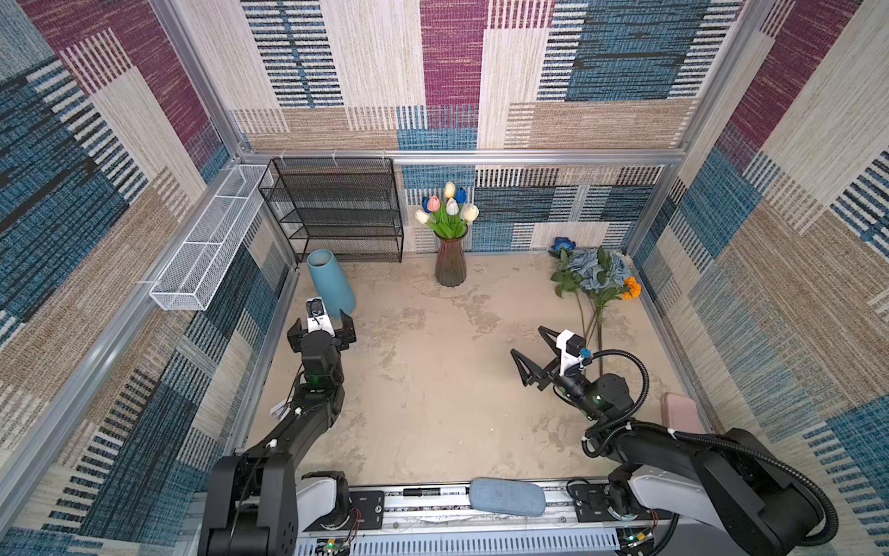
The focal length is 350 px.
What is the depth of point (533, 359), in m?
0.720
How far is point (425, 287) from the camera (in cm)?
115.1
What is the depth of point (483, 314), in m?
1.086
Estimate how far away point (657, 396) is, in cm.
91.4
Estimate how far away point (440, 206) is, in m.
0.962
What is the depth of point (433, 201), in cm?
92.7
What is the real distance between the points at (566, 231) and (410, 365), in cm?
71.9
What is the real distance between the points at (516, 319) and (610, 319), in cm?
28.6
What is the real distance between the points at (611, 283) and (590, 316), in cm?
11.6
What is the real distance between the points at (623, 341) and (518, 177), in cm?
57.5
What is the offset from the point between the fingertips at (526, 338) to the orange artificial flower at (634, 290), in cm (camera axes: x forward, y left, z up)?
31.5, -40.7, 10.7
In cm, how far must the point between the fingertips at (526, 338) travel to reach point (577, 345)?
14.4
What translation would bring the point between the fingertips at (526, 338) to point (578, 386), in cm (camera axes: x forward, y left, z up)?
-7.7, -8.7, -8.5
